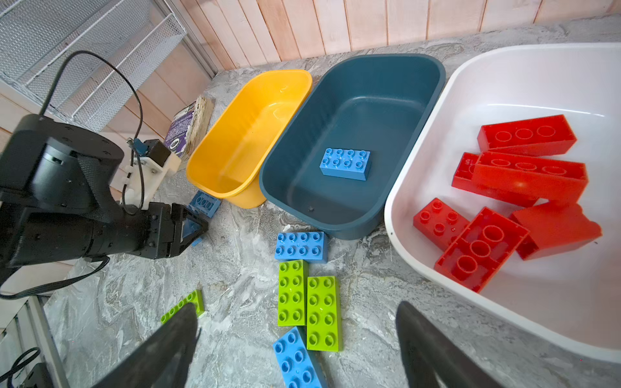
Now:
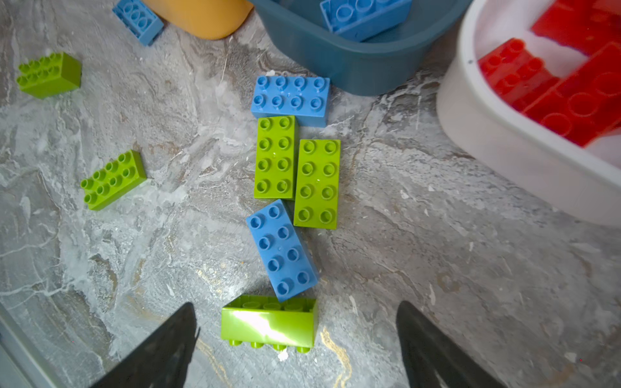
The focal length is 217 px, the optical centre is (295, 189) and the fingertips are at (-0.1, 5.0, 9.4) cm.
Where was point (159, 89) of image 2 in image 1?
[217, 242]
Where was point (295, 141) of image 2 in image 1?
[304, 279]
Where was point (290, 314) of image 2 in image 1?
out of view
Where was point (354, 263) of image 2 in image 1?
[361, 384]
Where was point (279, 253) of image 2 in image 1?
[297, 376]
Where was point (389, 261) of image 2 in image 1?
[390, 381]
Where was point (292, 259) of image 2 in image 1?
[306, 381]
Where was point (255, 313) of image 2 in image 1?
out of view
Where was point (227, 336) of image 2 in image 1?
out of view
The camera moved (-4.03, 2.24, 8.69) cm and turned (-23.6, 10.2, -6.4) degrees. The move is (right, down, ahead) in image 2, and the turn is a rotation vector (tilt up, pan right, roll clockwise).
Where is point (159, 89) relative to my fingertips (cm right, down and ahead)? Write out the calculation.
Same point in image 1: (217, 242)
Lens distortion: small, but non-square pixels can throw off triangulation
Estimated depth ~ 23.3 cm
Right of the camera ~ -14.5 cm
Down from the camera ~ -10.1 cm
From the fingertips = (right, down, depth) - fingertips = (-14.5, -10.1, 23.3) - (-0.1, 5.0, 9.4) = (-14.4, -15.1, 13.9) cm
Between the fingers? no
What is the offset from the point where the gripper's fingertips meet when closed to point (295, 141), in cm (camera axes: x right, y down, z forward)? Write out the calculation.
Same point in image 1: (304, 279)
Lens distortion: small, but non-square pixels can throw off triangulation
Estimated depth ~ 17.5 cm
Right of the camera ~ 0.0 cm
Down from the camera ~ -3.6 cm
From the fingertips = (right, down, depth) - fingertips = (0.0, -3.6, 17.5) - (-0.1, 5.0, 9.4) = (0.1, -8.6, 8.1) cm
Between the fingers? no
